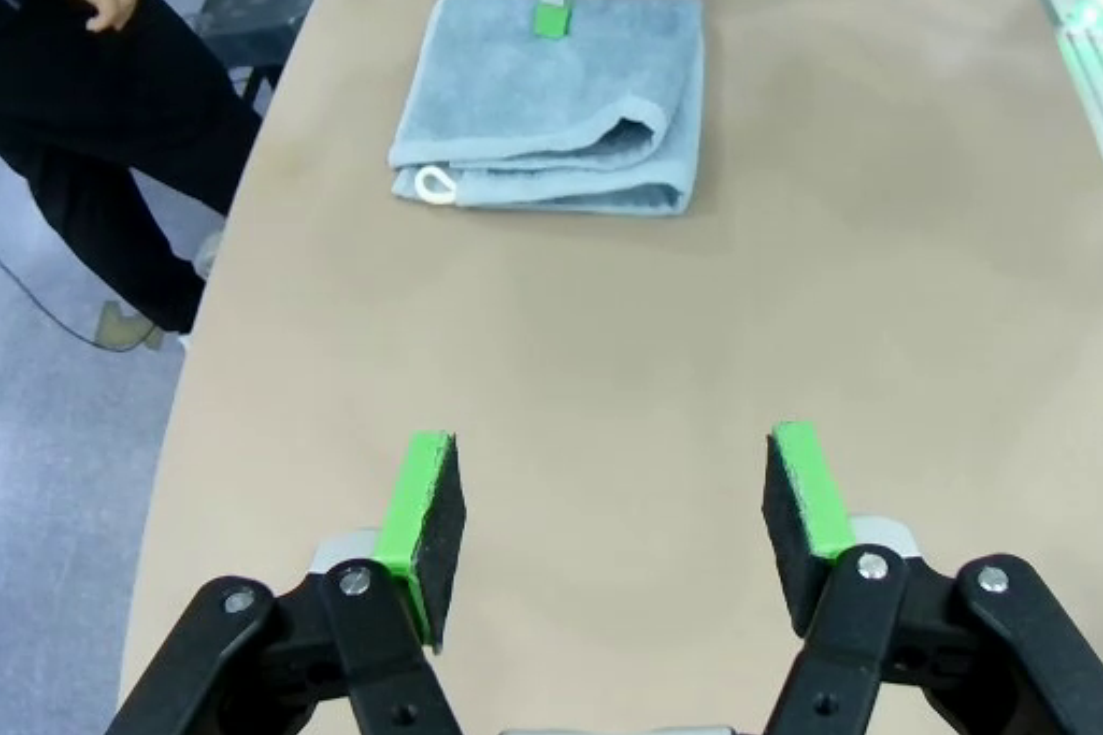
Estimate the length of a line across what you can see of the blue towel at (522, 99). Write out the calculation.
Real size ≈ 19.8 cm
Endpoints: (410, 94), (702, 108)
Apparent size = √((702 − 410)² + (108 − 94)²) = 292 px
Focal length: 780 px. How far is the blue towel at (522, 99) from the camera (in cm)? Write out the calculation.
Depth = focal length × real size / apparent size = 780 × 19.8 / 292 = 52.9 cm
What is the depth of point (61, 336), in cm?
142.3
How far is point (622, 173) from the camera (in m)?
0.475
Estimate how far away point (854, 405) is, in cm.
39.6
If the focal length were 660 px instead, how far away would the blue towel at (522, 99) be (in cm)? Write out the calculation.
Depth = focal length × real size / apparent size = 660 × 19.8 / 292 = 44.8 cm
